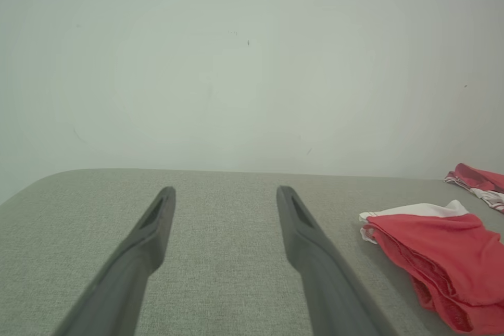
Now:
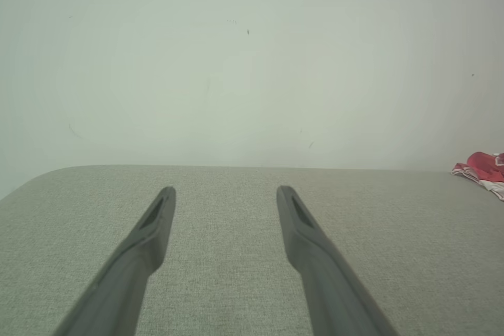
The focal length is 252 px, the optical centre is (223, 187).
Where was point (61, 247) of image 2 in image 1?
[66, 245]
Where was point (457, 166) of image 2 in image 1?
[449, 174]
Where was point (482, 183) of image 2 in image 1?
[473, 191]
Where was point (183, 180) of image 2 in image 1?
[184, 184]
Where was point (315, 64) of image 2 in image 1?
[313, 74]
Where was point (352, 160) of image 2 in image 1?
[348, 167]
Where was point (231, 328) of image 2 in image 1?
[228, 322]
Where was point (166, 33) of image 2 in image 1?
[169, 43]
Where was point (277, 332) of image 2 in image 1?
[271, 326]
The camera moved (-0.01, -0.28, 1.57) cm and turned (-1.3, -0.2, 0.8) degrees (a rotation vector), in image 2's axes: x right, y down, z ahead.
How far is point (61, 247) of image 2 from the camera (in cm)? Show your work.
Match in image 1: (66, 245)
Lens distortion: small
With the camera's turn undone = (66, 245) rotated by (1.3, 0.2, -0.8) degrees = (69, 241)
Disparity in x = 69 − 61 = 8 px, too small to triangulate
Depth by eye ≈ 27.4 cm
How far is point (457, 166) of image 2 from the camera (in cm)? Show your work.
Match in image 1: (449, 174)
Lens distortion: too large to triangulate
Depth by eye ≈ 54.5 cm
